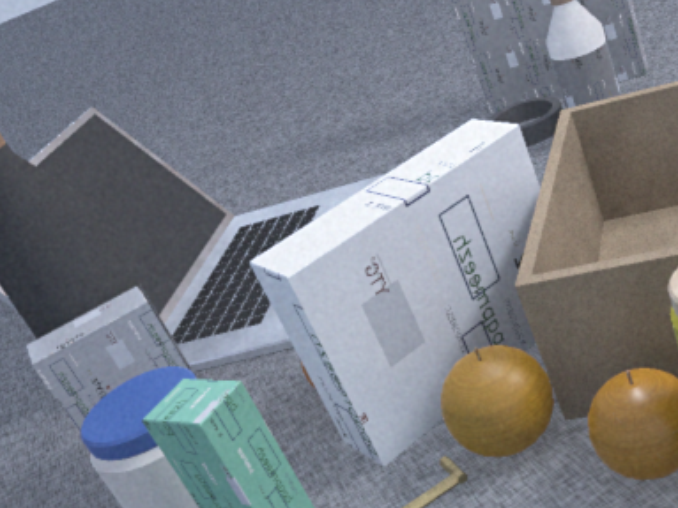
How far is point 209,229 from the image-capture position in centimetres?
125.2

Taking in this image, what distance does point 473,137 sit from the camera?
74.8 cm

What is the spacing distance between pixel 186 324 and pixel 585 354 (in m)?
0.531

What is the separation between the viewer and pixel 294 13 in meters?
2.444

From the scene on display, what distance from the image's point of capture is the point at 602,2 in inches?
46.25

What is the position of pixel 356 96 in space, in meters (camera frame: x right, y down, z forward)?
(0.031, -0.259, 1.616)

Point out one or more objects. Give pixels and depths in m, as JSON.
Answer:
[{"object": "bottle", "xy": [579, 52], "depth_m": 1.046}]

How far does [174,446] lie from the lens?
550mm

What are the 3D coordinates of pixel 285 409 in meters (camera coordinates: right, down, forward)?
(-0.046, 0.137, 0.858)

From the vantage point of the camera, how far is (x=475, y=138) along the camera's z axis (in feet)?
2.439

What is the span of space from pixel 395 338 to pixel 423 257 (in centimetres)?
6.4

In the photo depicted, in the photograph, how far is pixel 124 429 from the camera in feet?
2.006

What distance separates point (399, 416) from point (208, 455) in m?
0.221

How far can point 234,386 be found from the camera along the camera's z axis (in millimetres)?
542
